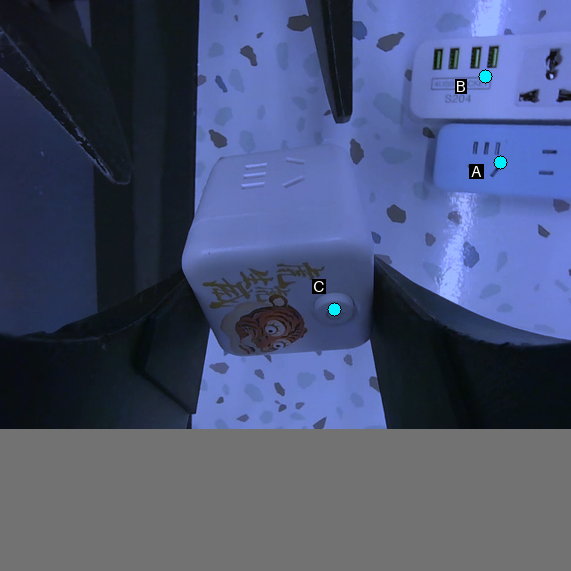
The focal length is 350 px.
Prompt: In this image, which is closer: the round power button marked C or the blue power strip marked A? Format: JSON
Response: {"result": "round power button"}

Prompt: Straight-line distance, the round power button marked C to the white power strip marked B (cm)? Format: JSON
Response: {"result_cm": 19}

